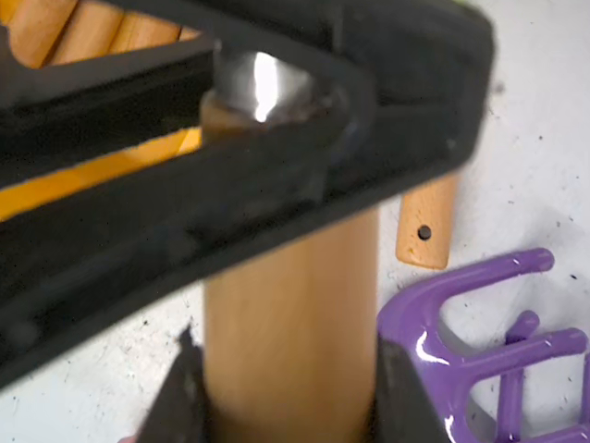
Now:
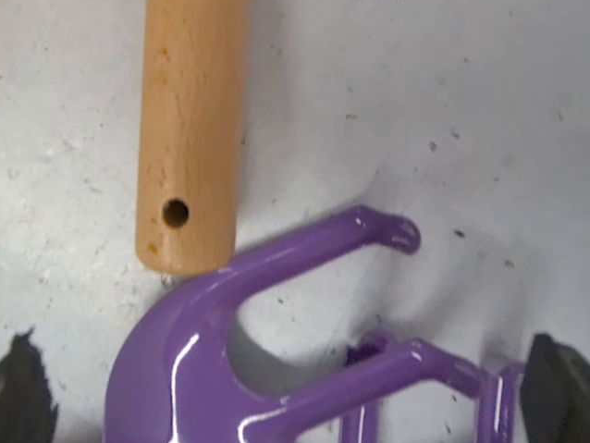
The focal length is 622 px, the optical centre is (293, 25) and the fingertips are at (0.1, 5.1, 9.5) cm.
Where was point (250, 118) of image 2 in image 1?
[456, 196]
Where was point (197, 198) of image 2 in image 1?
[435, 226]
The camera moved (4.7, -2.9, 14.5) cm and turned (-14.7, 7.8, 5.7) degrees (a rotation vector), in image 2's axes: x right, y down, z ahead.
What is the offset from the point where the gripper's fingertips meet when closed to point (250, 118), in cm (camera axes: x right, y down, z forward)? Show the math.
Match in image 1: (456, 196)
Lens distortion: small
Corrected for the turn = (456, 196) rotated by (14.7, -7.8, -5.7) degrees = (371, 18)
Disparity in x = 371 - 250 = 121 px
Pixels from centre = 371 - 293 = 78 px
Depth = (focal length × move right - pixels from centre × move ahead) / disparity = (622 × 4.7 - 78 × 14.5) / 121 = (2923.4 - 1131) / 121 = 1792.4 / 121 = 14.8 cm
Right of the camera = (x - centre x) × depth / focal length = (250 - 293) × 14.8 / 622 = -1.0 cm
Down from the camera = (y - centre y) × depth / focal length = (118 - 25) × 14.8 / 622 = 2.2 cm
From the fingertips = (right, down, depth) - fingertips = (-1.0, 2.2, 14.8) - (0.1, 5.1, 9.5) = (-1.1, -2.9, 5.3) cm
Is that point where the fingertips would close? no
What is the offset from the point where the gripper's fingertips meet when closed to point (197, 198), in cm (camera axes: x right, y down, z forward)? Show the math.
Match in image 1: (435, 226)
Lens distortion: small
Corrected for the turn = (435, 226) rotated by (14.7, -7.8, -5.7) degrees = (354, 48)
Disparity in x = 354 - 197 = 157 px
Pixels from centre = 354 - 293 = 61 px
Depth = (focal length × move right - pixels from centre × move ahead) / disparity = (622 × 4.7 - 61 × 14.5) / 157 = (2923.4 - 884.5) / 157 = 2038.9 / 157 = 13.0 cm
Right of the camera ≈ -2.0 cm
Down from the camera ≈ 3.4 cm
From the fingertips = (right, down, depth) - fingertips = (-2.0, 3.4, 13.0) - (0.1, 5.1, 9.5) = (-2.1, -1.7, 3.5) cm
Is that point where the fingertips would close? no
